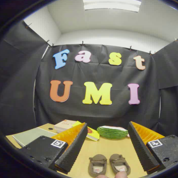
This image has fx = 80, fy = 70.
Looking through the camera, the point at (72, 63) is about 117.6 cm away.
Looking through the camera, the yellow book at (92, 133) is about 61.1 cm away.
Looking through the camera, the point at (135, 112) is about 92.8 cm away.
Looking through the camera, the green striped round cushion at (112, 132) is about 59.5 cm away.
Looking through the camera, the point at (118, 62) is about 110.3 cm away.
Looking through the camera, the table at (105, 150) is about 40.3 cm away.
